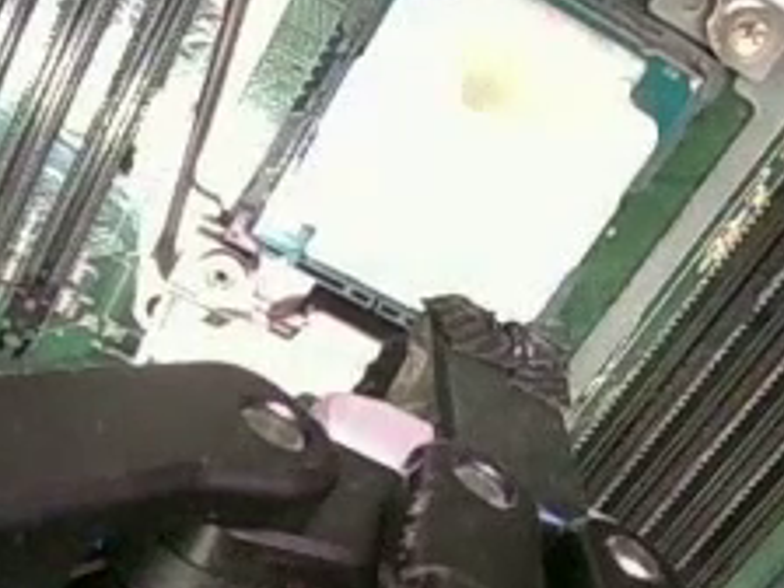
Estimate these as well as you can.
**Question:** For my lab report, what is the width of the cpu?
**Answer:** 4.4 centimeters

